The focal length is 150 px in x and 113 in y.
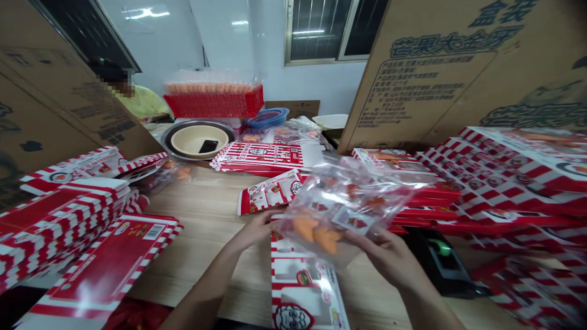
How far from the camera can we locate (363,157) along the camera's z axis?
1.356 feet

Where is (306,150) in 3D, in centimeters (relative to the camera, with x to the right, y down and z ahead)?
(5.7, -9.0, 71.3)

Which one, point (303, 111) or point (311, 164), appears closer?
point (311, 164)

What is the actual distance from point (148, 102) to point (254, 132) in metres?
1.053

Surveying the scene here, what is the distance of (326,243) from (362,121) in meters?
0.378

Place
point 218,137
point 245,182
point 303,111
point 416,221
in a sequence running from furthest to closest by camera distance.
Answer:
1. point 303,111
2. point 218,137
3. point 245,182
4. point 416,221

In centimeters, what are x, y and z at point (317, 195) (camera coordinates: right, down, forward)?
(3.7, 6.7, 25.4)

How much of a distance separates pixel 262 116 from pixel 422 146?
2.883ft

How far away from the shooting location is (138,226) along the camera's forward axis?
0.968 feet

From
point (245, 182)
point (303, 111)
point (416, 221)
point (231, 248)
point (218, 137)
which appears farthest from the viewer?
point (303, 111)

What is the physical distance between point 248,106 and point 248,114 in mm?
53

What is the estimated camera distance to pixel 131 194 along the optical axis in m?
0.384

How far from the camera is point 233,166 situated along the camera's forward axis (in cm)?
55.1

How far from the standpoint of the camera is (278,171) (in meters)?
0.582

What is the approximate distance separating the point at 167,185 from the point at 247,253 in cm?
45.9

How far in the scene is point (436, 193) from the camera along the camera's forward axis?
1.041ft

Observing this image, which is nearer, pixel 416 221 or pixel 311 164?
pixel 416 221

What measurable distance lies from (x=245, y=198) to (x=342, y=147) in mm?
379

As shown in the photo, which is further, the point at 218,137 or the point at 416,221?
the point at 218,137

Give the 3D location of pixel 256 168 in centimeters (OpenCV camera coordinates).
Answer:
(-14.7, 1.8, 56.5)

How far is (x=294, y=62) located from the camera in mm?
1592

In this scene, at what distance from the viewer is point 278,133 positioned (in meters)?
0.787

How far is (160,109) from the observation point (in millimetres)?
1164
